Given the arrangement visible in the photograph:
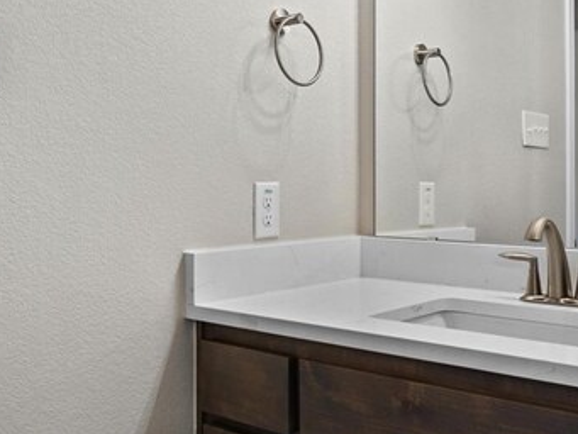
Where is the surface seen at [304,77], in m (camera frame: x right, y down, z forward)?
(0.03, -0.29, 1.65)

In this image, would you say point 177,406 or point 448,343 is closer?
point 448,343

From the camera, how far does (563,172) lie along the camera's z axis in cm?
150

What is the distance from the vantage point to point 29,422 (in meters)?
1.22

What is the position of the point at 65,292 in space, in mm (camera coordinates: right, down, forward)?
(-350, 117, 1252)

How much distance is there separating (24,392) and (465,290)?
846 millimetres

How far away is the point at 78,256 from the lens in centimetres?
126

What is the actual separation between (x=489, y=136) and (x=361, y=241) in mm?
371

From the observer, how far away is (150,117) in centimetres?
135

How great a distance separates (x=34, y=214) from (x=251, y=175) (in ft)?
1.54

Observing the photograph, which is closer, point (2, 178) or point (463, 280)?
point (2, 178)

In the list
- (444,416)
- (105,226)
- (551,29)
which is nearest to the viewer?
(444,416)

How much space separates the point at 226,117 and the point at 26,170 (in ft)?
1.38

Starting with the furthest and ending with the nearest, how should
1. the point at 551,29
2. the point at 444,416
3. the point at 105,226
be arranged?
1. the point at 551,29
2. the point at 105,226
3. the point at 444,416

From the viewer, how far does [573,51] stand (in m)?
1.50

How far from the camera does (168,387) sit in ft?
4.66

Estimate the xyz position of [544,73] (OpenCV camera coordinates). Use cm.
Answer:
(51, -28, 155)

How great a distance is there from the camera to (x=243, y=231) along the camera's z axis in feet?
5.03

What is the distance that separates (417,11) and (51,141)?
90cm

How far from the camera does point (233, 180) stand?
151 cm

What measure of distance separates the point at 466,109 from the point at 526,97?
0.14 meters

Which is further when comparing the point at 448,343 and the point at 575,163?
the point at 575,163

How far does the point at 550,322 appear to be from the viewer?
54.0 inches
